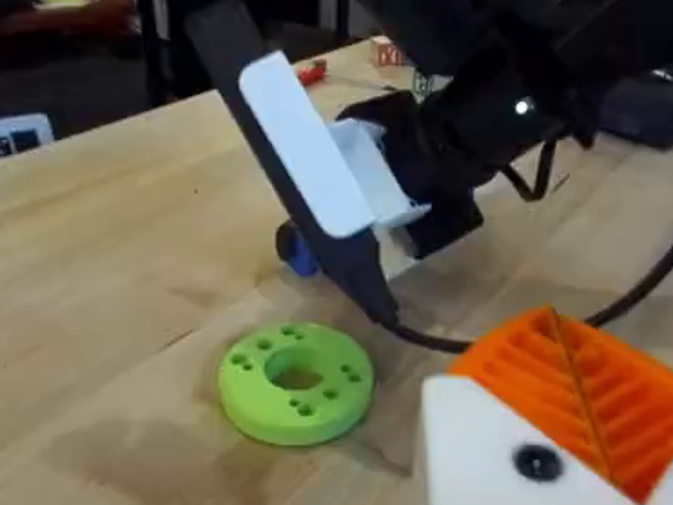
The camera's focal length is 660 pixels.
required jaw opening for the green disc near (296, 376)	8.6 cm
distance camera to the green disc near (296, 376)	40.0 cm
